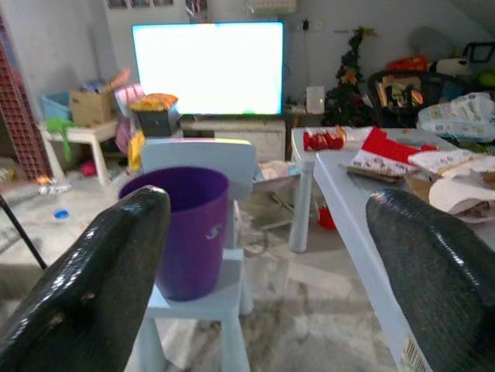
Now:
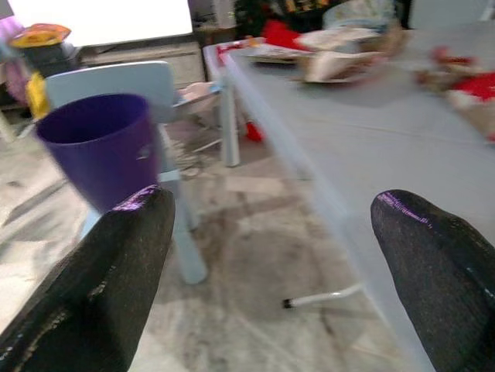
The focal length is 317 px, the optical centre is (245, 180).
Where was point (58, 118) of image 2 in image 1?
[144, 182]
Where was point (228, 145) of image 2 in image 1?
[298, 229]
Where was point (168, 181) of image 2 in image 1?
[231, 260]
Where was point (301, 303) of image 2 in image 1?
out of view
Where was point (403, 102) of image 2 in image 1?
out of view
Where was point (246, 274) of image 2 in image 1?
out of view
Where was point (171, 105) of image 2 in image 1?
[250, 181]
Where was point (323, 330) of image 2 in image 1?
out of view
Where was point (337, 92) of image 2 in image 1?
hidden
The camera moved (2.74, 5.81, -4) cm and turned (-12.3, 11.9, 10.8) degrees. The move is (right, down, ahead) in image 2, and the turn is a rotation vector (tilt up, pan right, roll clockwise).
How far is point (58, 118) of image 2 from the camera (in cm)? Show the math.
Match in image 1: (144, 182)
Lens distortion: small
With the camera's turn undone = (144, 182) rotated by (12.3, -11.9, -10.8) degrees = (59, 138)
Disparity in y = 138 - 118 = 20 px
Pixels from centre = 138 - 180 = -42 px
Depth = (focal length * move down - pixels from centre * move ahead) / disparity = (317 * 5.81 - (-42) * (-4)) / 20 = (1841.77 - 168) / 20 = 1673.77 / 20 = 83.7 cm
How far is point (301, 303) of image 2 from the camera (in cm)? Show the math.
Match in image 1: out of view, so can't triangulate
Depth by eye: about 93.0 cm
